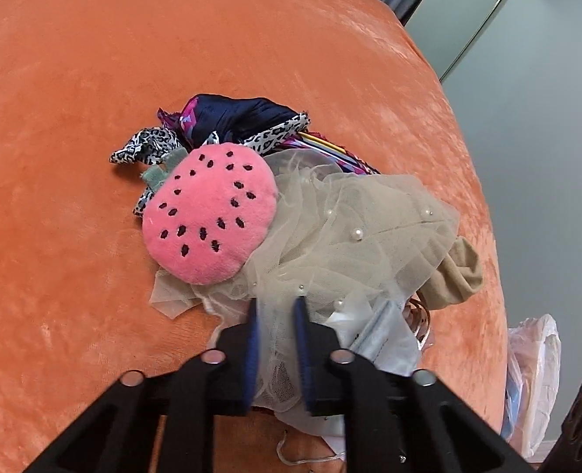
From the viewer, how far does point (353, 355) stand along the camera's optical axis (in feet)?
0.261

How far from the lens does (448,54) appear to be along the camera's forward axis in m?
1.406

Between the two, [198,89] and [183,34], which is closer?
[198,89]

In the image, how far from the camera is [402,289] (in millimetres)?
119

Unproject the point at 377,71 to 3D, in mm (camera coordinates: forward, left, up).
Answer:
(369, -147, 272)

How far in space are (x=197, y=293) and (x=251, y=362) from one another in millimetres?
68

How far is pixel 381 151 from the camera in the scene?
0.270 m

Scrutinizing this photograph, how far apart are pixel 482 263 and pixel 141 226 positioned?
1.192 feet

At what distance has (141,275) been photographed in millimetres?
137

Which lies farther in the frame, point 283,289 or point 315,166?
point 315,166

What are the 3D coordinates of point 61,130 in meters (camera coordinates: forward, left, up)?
(0.143, 0.180, 0.084)

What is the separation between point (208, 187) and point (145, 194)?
0.047 m

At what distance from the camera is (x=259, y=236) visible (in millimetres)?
124

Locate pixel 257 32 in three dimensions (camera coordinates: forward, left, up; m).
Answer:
(0.291, 0.042, 0.281)

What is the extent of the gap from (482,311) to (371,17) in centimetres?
79.4

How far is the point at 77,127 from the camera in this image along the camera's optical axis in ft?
0.491

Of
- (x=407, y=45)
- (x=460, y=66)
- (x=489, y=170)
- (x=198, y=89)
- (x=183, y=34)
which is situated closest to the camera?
(x=198, y=89)

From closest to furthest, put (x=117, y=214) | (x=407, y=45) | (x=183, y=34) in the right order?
1. (x=117, y=214)
2. (x=183, y=34)
3. (x=407, y=45)

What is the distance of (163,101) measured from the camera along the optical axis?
189mm

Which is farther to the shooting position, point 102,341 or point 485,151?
point 485,151

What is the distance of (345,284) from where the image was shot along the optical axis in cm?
11.4

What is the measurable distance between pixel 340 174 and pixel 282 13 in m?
0.404

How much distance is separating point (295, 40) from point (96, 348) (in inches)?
16.37
